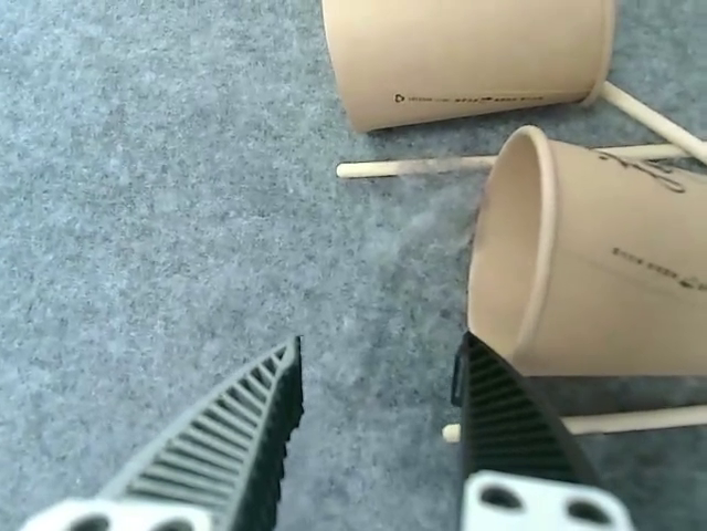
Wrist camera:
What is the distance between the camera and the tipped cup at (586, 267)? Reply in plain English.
Roughly 11.6 cm from the viewpoint.
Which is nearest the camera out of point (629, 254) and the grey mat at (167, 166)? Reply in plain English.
Point (629, 254), I think.
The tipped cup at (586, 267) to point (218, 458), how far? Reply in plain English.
8.9 cm
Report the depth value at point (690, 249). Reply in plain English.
11.7 cm from the camera.
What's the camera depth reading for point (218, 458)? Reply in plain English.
8.6 cm.
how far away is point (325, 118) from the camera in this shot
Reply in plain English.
I'd say 20.9 cm.
